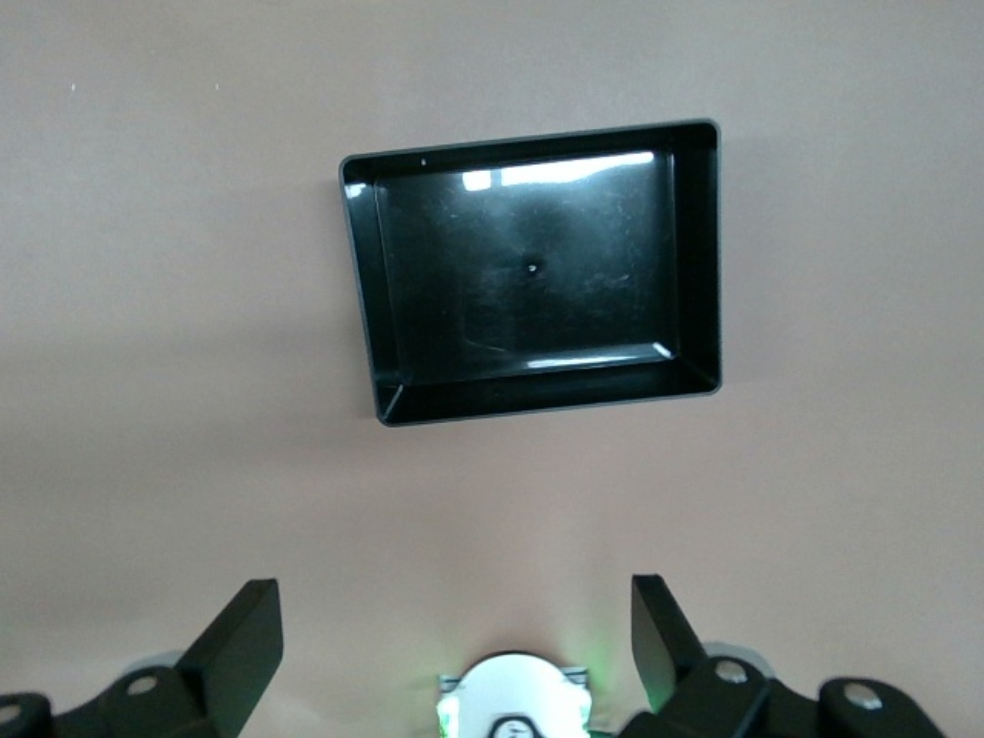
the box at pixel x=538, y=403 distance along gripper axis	0.40 m
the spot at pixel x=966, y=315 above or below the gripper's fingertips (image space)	Above
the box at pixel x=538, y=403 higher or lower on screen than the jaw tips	Higher
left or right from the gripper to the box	Right
